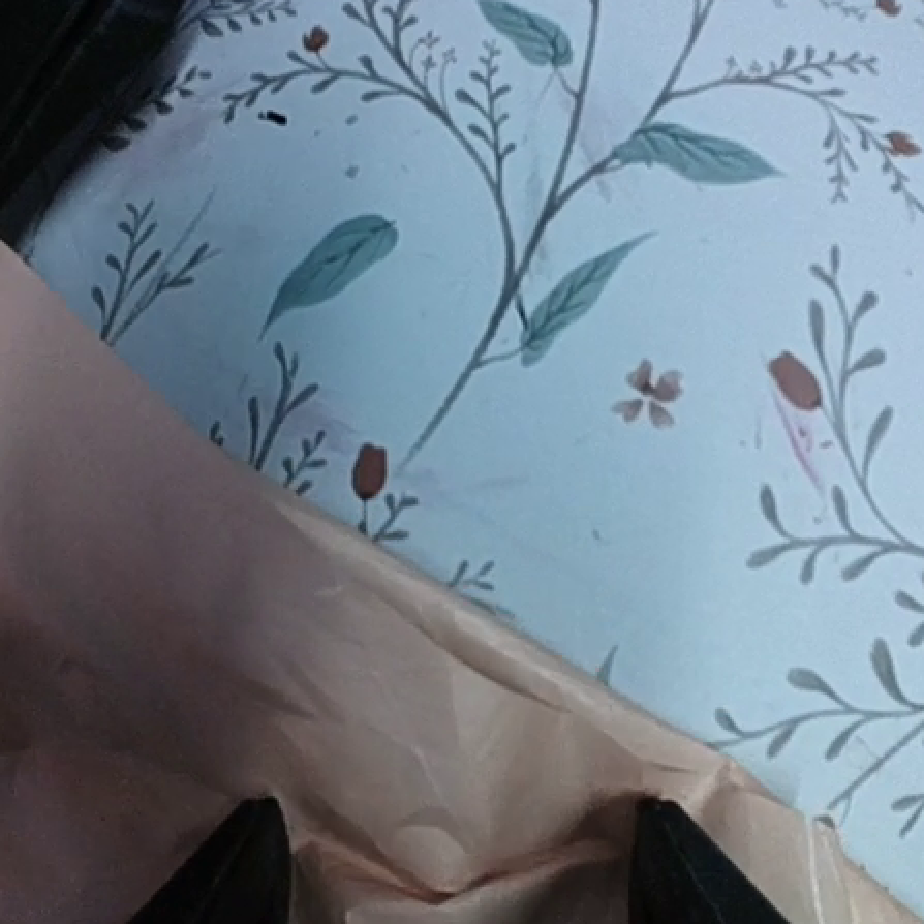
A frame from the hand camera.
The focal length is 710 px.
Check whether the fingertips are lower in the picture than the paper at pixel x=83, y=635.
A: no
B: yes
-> B: yes
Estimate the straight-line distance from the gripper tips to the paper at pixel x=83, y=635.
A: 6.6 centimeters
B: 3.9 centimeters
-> A: 6.6 centimeters
